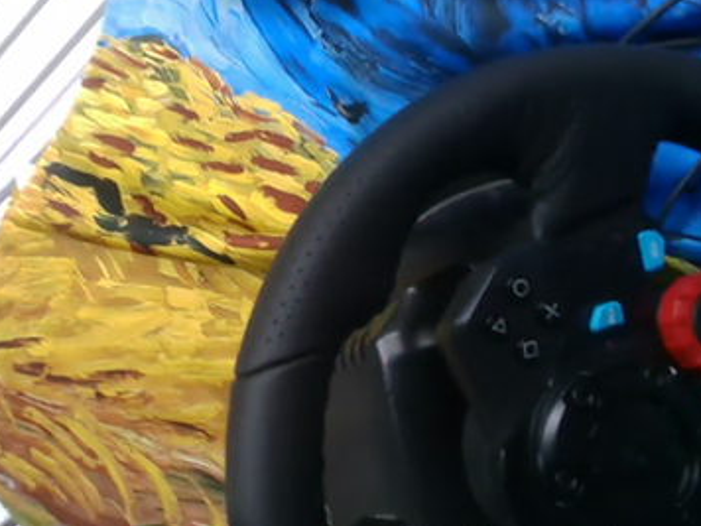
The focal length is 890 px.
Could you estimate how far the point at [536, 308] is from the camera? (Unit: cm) It's 29.9 cm away.
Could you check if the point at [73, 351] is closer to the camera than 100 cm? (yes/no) Yes.
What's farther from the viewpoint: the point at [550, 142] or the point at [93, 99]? The point at [93, 99], by depth.
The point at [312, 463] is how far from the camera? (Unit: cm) That's 25.4 cm.
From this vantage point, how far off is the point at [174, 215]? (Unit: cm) The point at [174, 215] sits about 55.9 cm away.
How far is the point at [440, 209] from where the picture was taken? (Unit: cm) About 33.0 cm.
